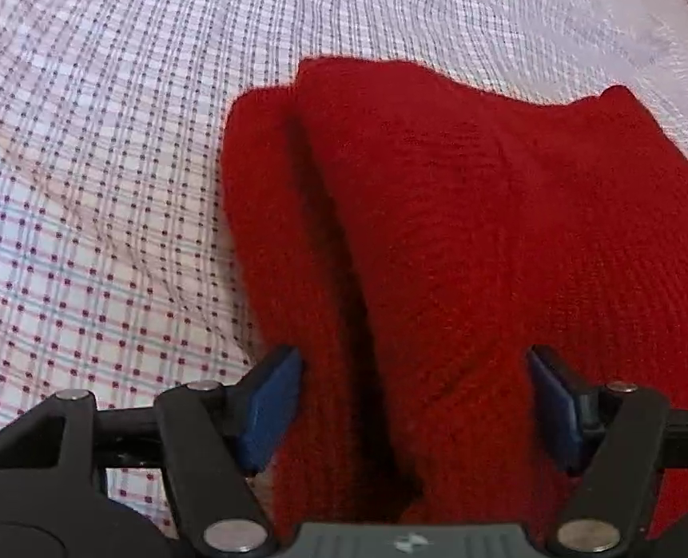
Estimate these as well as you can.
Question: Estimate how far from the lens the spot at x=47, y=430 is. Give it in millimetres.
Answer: 89 mm or so.

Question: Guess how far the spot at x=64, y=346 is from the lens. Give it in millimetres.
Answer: Estimated at 158 mm.

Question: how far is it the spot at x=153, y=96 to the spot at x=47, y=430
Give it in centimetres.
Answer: About 17.2 cm apart.

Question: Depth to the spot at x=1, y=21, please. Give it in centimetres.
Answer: Approximately 20.8 cm.

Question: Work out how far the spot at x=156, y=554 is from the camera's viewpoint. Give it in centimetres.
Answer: Around 6.1 cm.

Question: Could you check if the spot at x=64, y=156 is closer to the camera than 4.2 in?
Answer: No

